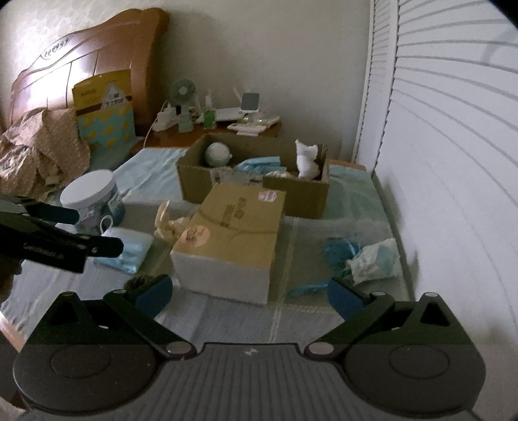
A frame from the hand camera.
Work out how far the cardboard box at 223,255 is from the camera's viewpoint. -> Approximately 21.2 cm.
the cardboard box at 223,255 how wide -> Approximately 9.1 cm.
